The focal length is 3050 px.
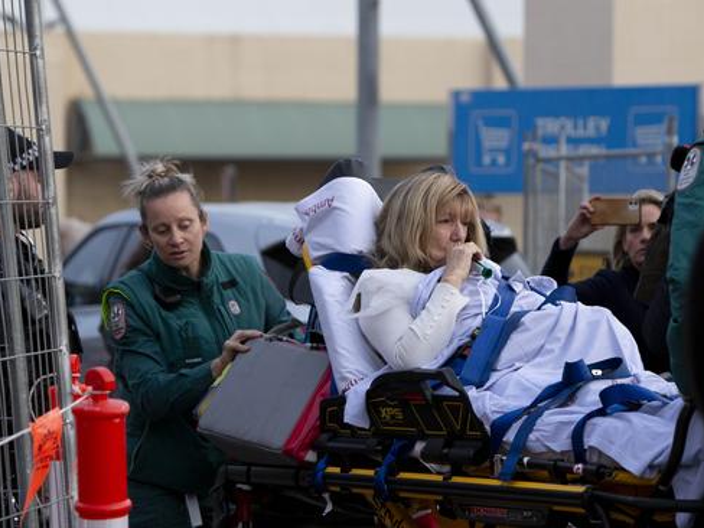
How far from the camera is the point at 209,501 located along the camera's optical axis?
36.0 feet

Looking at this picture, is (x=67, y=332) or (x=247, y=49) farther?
(x=247, y=49)

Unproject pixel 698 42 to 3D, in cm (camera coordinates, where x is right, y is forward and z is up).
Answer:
(400, 3517, 256)

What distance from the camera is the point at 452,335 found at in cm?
958

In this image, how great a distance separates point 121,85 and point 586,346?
195 ft

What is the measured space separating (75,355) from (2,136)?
3.64 feet

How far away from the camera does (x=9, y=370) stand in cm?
869

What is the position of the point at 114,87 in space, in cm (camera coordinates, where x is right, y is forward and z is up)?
(-532, 6845, 396)

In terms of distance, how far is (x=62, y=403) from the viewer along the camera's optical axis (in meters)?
8.82

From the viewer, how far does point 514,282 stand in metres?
10.1

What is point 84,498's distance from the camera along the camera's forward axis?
7.95m

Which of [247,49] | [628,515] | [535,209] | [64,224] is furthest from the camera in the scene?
[247,49]

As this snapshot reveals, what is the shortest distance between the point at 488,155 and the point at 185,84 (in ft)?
146

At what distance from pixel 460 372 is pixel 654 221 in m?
3.68

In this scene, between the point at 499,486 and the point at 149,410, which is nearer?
the point at 499,486

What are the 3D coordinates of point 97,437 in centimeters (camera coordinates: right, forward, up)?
(-66, 793, -45)

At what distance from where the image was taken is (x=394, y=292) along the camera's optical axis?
9687mm

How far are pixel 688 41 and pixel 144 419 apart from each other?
24478 mm

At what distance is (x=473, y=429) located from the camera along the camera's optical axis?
8856 mm

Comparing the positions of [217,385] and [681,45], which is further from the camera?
[681,45]

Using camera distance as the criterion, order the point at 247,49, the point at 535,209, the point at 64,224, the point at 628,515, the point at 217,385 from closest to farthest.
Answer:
1. the point at 628,515
2. the point at 217,385
3. the point at 535,209
4. the point at 64,224
5. the point at 247,49

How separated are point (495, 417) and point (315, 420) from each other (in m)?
0.92

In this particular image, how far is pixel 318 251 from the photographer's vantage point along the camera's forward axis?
10.5 m
